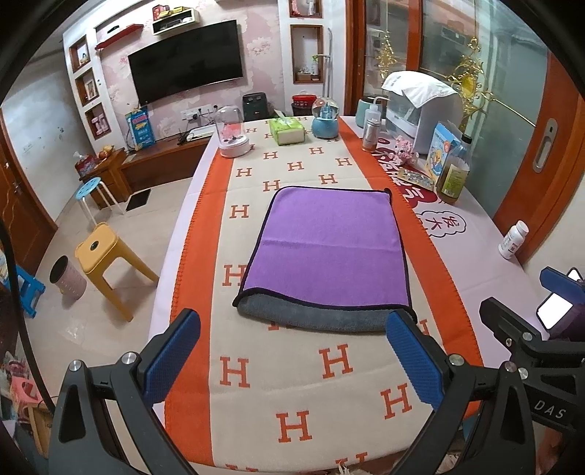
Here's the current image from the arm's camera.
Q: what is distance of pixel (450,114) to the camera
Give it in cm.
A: approx. 51.2 centimeters
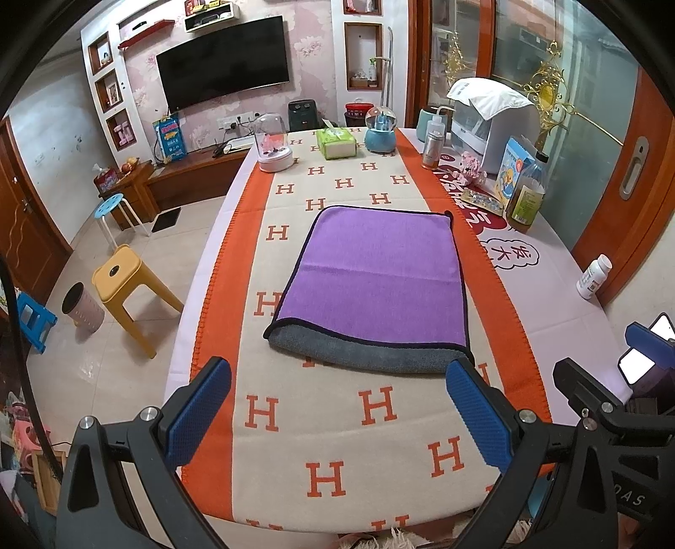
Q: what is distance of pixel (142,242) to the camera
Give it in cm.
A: approx. 173.3 centimeters
